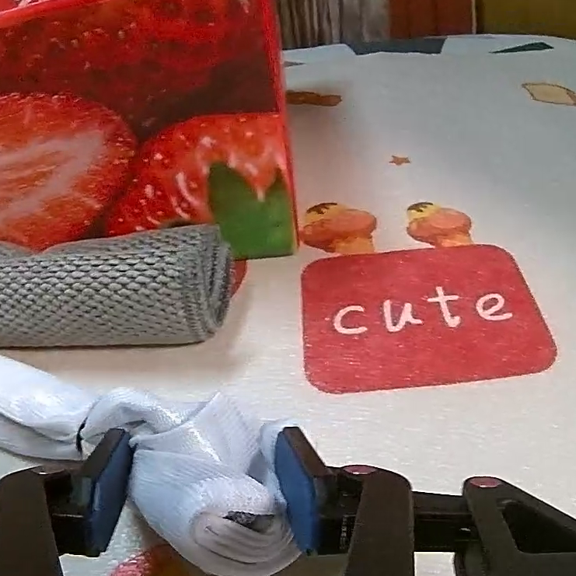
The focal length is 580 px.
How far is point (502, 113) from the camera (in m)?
0.346
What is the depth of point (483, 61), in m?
0.433
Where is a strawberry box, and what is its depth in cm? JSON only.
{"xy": [112, 93], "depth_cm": 21.7}
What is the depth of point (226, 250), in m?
0.247
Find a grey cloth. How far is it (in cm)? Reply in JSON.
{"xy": [142, 286], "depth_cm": 22.2}
